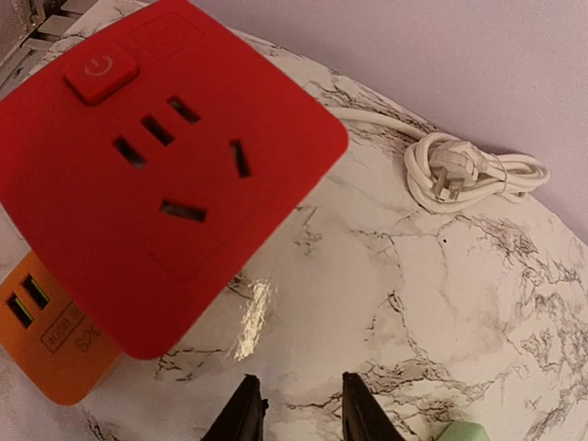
Q: farther from camera: the spot at [332, 307] or the spot at [490, 329]?
A: the spot at [490, 329]
Q: distance camera the spot at [469, 18]
Roughly is fine.
A: 15 cm
Q: In this picture, how far from the camera is the spot at [514, 287]? Roughly is fine.
A: 22 cm
Q: Does the spot at [120, 421] lie beyond 4 cm of the camera? (Y/N)
A: Y
Q: From this vantage point, how far off is the spot at [325, 381]? Roughly is fine.
A: 14 cm
